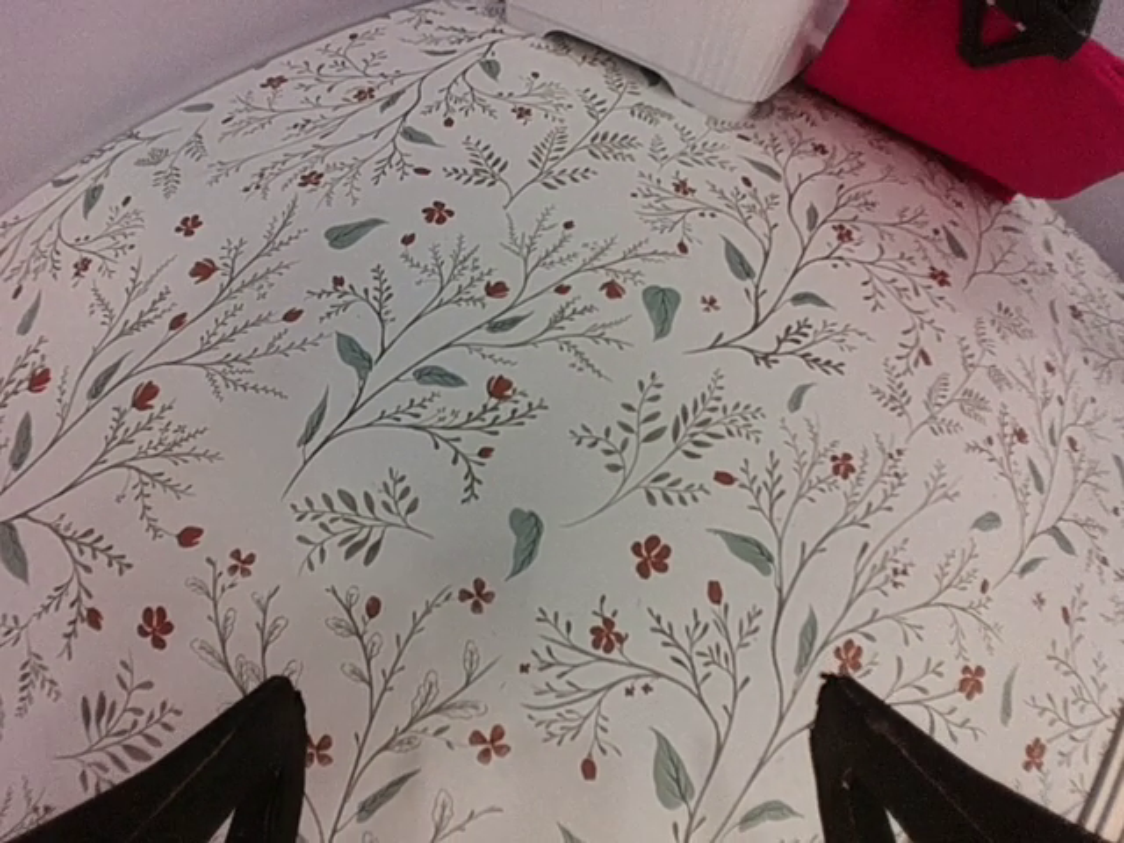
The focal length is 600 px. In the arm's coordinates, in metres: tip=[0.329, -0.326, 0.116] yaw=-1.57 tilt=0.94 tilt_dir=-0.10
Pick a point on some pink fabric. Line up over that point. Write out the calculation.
Pink fabric: at (1037, 123)
Spot straight below the gripper: (515, 712)
Error right in the picture ≈ 0.323 m
Error up in the picture ≈ 0.303 m
Picture right, in the arm's axes = (cos(yaw), sin(yaw)) = (cos(-1.57), sin(-1.57)) = (0.001, -1.000)
Picture up, in the arm's axes = (-sin(yaw), cos(yaw)) = (1.000, 0.001)
Move = error right × picture right + error up × picture up = 0.323 × (0.001, -1.000) + 0.303 × (1.000, 0.001) = (0.303, -0.323) m
Goal = tip + move = (0.329, -0.326) + (0.303, -0.323) = (0.632, -0.649) m
Length of the move = √(0.303² + (-0.323)²) = 0.443 m
Already lined up (within 0.02 m)? 0.443 ≥ 0.02, so no
